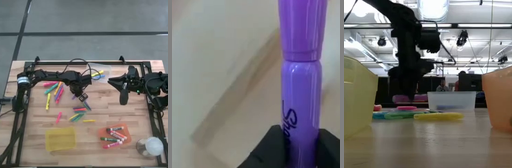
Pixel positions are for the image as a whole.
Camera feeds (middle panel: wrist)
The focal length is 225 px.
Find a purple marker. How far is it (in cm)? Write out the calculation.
Pixel: (300, 76)
Edge pixels: (282, 100), (320, 100)
Size in the image = 320 − 282 = 38 px
Real size ≈ 1.5 cm
Depth = focal length × real size ÷ size in the image = 225 × 1.5 ÷ 38 = 8.9 cm
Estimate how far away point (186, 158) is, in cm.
14.2
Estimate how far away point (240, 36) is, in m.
0.125
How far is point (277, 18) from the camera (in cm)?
12.4
